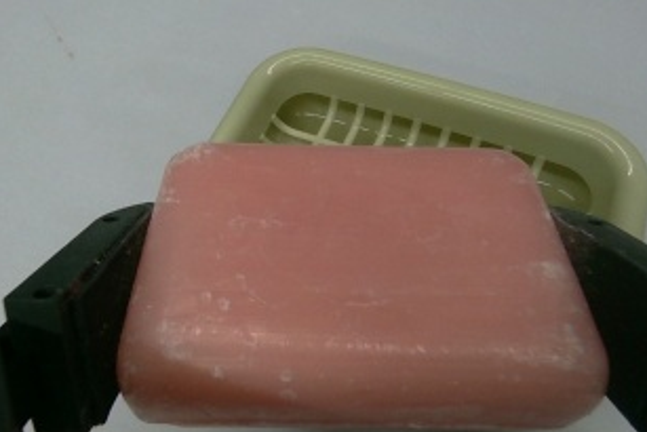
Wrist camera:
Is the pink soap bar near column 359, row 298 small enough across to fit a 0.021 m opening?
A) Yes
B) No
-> B
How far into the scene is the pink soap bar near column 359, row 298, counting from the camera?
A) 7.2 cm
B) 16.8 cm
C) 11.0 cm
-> A
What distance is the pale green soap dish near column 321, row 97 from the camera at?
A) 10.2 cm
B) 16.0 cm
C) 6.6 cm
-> B
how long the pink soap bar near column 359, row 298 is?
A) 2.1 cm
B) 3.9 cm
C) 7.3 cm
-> C
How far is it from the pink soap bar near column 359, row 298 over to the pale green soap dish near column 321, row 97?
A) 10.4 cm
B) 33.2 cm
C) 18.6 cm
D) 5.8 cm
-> A
